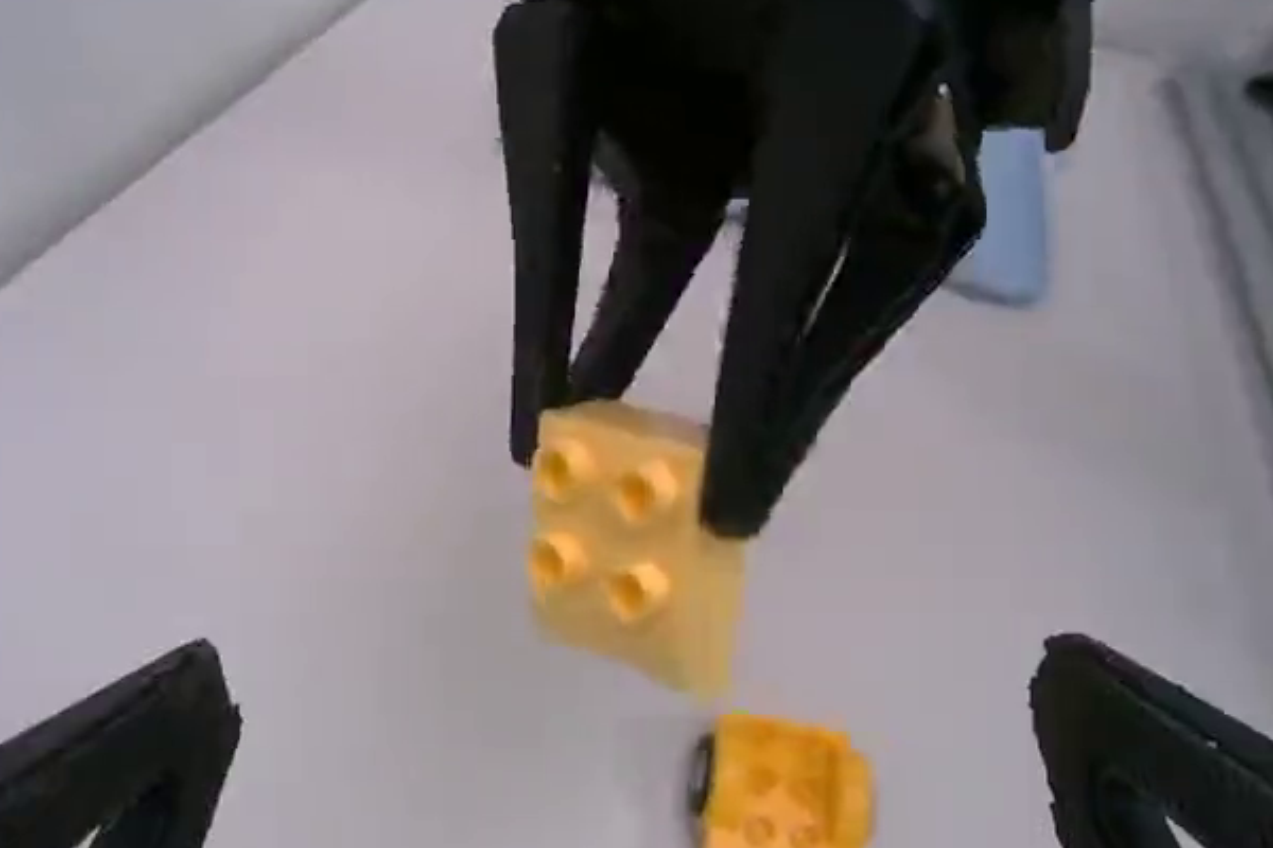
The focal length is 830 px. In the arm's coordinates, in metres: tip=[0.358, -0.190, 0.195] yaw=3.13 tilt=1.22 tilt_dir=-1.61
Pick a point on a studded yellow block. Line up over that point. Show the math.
Studded yellow block: at (631, 541)
Spot straight below the gripper: below the image
Error right in the image ≈ 0.002 m
Error up in the image ≈ 0.031 m
Image right, in the arm's axes = (cos(yaw), sin(yaw)) = (cos(3.13), sin(3.13)) = (-1.000, 0.012)
Image up, in the arm's axes = (-sin(yaw), cos(yaw)) = (-0.012, -1.000)
Move = error right * image right + error up * image up = 0.002 * (-1.000, 0.012) + 0.031 * (-0.012, -1.000) = (-0.002, -0.031) m
Goal = tip + move = (0.358, -0.190) + (-0.002, -0.031) = (0.356, -0.221) m
Distance to move = sqrt((-0.002)^2 + (-0.031)^2) = 0.031 m
Already lined up (within 0.02 m)? 0.031 >= 0.02, so no
